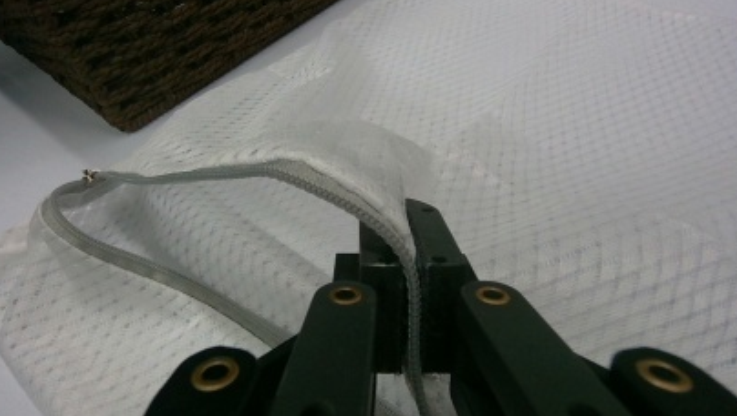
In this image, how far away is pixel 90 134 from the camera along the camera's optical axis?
0.235m

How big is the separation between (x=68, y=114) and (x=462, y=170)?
0.247 m

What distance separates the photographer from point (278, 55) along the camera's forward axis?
0.869 feet

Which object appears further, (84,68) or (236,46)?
(236,46)

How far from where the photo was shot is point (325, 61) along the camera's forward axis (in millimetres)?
254

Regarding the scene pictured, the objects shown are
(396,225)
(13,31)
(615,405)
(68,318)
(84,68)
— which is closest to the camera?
(615,405)

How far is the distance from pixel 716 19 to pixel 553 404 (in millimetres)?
310

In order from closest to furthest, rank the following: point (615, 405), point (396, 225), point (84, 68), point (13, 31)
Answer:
point (615, 405)
point (396, 225)
point (84, 68)
point (13, 31)

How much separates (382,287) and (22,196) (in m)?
0.230

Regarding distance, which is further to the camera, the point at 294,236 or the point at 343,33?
the point at 343,33

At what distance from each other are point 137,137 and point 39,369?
132mm

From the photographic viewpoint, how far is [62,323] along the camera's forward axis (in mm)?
159

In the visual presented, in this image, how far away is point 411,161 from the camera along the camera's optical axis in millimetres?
195

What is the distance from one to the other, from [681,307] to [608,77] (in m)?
0.137

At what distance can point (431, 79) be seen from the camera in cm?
23.6

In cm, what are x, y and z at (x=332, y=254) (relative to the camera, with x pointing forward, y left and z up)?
(17.0, 1.5, -2.0)

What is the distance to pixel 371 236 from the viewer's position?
0.090m

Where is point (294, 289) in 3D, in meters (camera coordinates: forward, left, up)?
(0.154, 0.029, -0.031)

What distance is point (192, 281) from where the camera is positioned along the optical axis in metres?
0.164

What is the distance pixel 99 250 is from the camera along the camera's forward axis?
0.575ft

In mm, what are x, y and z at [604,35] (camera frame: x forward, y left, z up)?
(247, -147, 107)

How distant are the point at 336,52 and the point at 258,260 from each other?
15.9 cm

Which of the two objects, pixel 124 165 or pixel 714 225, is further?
pixel 124 165
